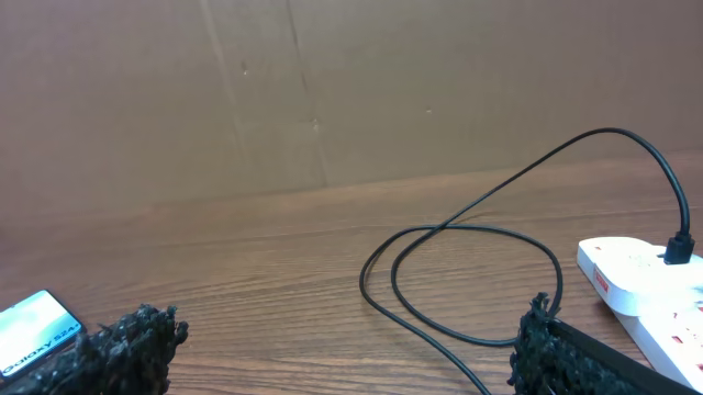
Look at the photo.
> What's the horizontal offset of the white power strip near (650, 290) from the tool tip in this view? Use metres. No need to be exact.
0.21 metres right, approximately.
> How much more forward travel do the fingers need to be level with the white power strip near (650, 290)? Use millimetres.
Looks like 130 millimetres.
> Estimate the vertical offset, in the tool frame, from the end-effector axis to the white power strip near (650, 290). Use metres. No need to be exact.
Go 0.09 metres down.
